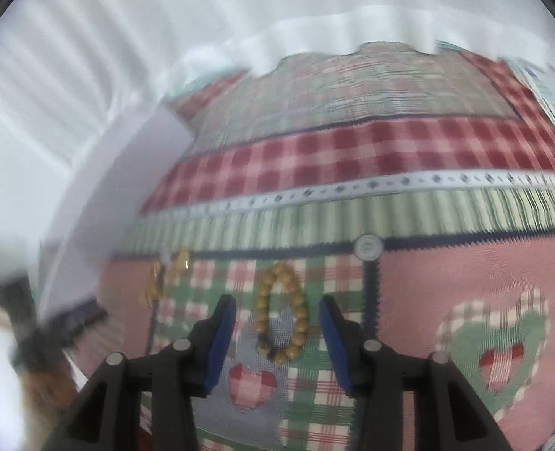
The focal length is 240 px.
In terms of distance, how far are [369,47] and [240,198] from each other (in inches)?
15.91

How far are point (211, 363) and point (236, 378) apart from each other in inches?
6.04

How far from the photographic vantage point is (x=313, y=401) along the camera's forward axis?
158mm

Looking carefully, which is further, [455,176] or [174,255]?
[174,255]

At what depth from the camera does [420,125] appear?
231 millimetres

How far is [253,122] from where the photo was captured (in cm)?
34.6

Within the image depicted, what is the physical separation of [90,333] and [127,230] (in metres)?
0.218

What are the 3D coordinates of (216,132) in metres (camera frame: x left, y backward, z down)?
(0.106, -0.375, -0.163)

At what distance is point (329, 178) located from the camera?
24.7cm

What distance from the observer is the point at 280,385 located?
0.571 ft

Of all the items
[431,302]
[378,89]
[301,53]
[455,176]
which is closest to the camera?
[431,302]

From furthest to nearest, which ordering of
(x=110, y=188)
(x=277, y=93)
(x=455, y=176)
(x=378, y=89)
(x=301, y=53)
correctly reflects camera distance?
(x=301, y=53)
(x=277, y=93)
(x=110, y=188)
(x=378, y=89)
(x=455, y=176)

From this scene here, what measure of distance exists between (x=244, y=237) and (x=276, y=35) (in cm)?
42.6

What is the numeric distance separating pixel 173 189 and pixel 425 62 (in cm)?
49.4

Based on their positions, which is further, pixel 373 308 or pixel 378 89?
pixel 378 89

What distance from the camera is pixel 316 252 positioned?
21.7 cm

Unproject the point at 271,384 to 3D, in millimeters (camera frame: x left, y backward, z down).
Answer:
(6, -177, 144)

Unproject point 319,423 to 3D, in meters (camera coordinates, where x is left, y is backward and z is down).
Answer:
(-0.037, -0.145, 0.169)

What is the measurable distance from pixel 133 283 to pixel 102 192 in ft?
0.519

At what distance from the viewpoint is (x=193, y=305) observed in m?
0.245

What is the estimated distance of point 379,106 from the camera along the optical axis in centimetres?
26.7

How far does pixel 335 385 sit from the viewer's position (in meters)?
0.158

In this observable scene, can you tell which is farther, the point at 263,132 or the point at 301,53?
the point at 301,53
